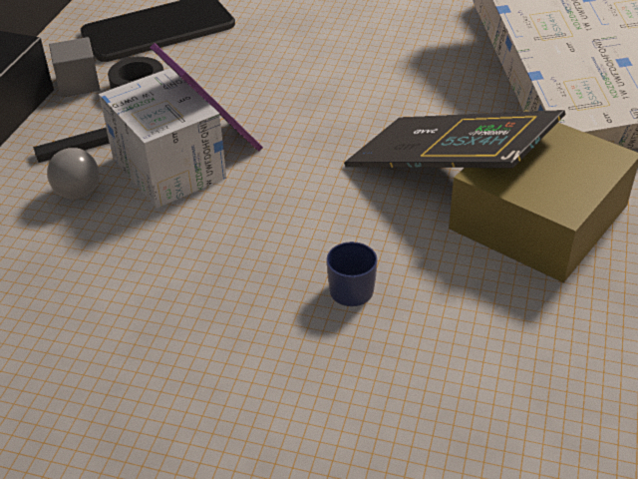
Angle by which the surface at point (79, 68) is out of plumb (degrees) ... 0°
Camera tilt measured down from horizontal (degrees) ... 43°
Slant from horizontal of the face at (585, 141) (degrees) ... 0°
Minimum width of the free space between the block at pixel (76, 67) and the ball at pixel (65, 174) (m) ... 0.123 m
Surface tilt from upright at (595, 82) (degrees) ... 75°
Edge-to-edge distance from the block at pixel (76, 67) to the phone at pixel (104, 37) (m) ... 0.014 m
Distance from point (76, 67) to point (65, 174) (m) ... 0.159 m
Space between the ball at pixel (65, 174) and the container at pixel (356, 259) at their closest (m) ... 0.206 m
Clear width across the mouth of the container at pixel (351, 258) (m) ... 0.032 m
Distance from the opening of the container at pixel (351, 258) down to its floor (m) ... 0.027 m
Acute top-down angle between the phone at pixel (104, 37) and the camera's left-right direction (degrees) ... 27°
